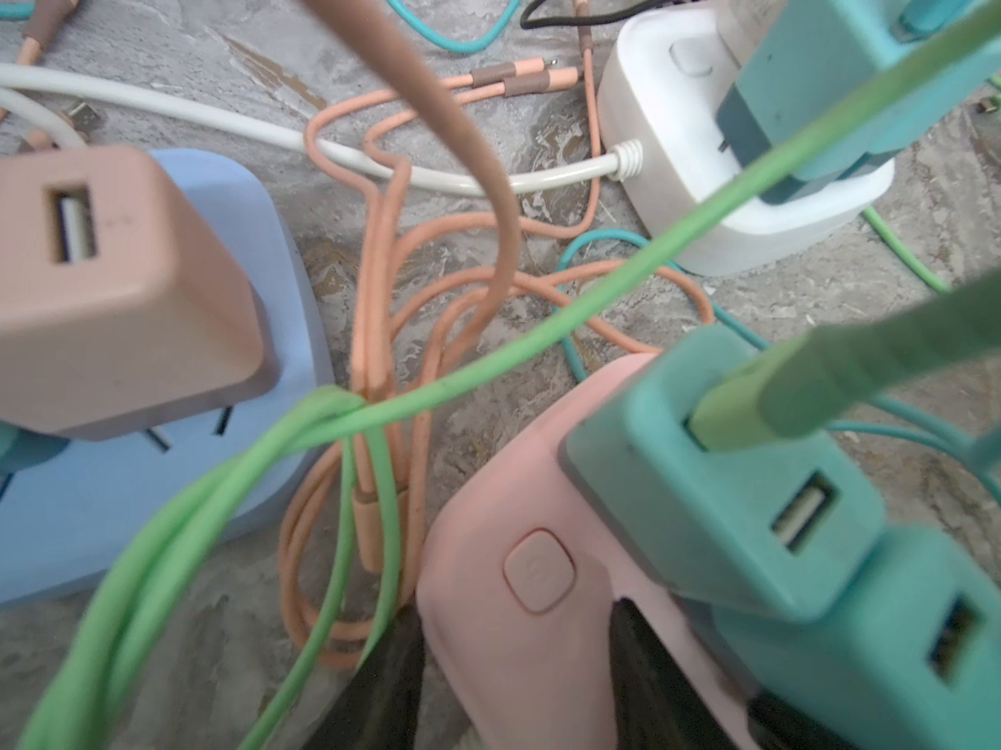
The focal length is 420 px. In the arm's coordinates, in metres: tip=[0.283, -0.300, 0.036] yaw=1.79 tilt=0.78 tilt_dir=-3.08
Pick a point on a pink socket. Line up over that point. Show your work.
Pink socket: pixel (530, 663)
Spot straight below the gripper: (512, 628)
Error right in the picture ≈ 0.004 m
Error up in the picture ≈ -0.006 m
Picture right, in the arm's axes = (cos(yaw), sin(yaw)) = (cos(1.79), sin(1.79)) = (-0.217, 0.976)
Picture up, in the arm's axes = (-sin(yaw), cos(yaw)) = (-0.976, -0.217)
Move = error right × picture right + error up × picture up = 0.004 × (-0.217, 0.976) + (-0.006) × (-0.976, -0.217) = (0.005, 0.005) m
Goal = tip + move = (0.283, -0.300) + (0.005, 0.005) = (0.288, -0.295) m
Distance to move = √(0.005² + 0.005²) = 0.007 m
Lined up already (within 0.02 m)? 0.007 < 0.02, so yes
